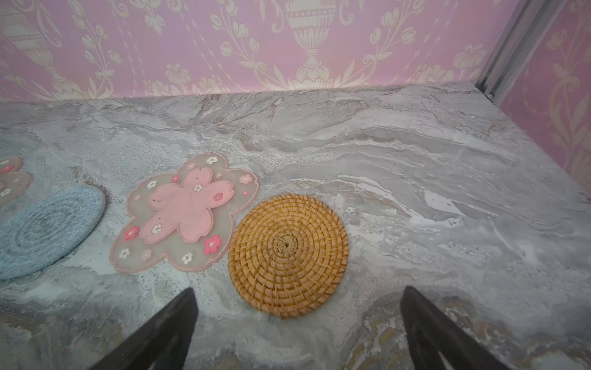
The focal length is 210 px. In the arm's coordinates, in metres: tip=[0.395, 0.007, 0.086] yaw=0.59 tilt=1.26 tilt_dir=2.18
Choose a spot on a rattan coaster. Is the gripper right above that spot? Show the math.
Rattan coaster: pixel (288, 256)
Going straight down, the gripper lands at: (303, 336)
Offset right in the picture ≈ -0.011 m
Offset up in the picture ≈ 0.053 m
Picture right, in the arm's axes = (cos(yaw), sin(yaw)) = (cos(0.59), sin(0.59)) = (0.831, 0.556)
Picture up, in the arm's axes = (-sin(yaw), cos(yaw)) = (-0.556, 0.831)
Move = offset right × picture right + offset up × picture up = -0.011 × (0.831, 0.556) + 0.053 × (-0.556, 0.831) = (-0.039, 0.038) m
New position = tip + move = (0.395, 0.007) + (-0.039, 0.038) = (0.356, 0.045) m
Distance to move = √((-0.039)² + 0.038²) = 0.054 m
Lined up (within 0.02 m)? 0.054 ≥ 0.02, so no
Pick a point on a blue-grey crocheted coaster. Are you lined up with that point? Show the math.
Blue-grey crocheted coaster: pixel (52, 233)
Going straight down, the gripper lands at: (303, 336)
Offset right in the picture ≈ -0.261 m
Offset up in the picture ≈ 0.090 m
Picture right, in the arm's axes = (cos(yaw), sin(yaw)) = (cos(0.59), sin(0.59)) = (0.831, 0.556)
Picture up, in the arm's axes = (-sin(yaw), cos(yaw)) = (-0.556, 0.831)
Move = offset right × picture right + offset up × picture up = -0.261 × (0.831, 0.556) + 0.090 × (-0.556, 0.831) = (-0.267, -0.070) m
New position = tip + move = (0.395, 0.007) + (-0.267, -0.070) = (0.128, -0.063) m
Distance to move = √((-0.267)² + (-0.070)²) = 0.276 m
Lined up (within 0.02 m)? 0.276 ≥ 0.02, so no
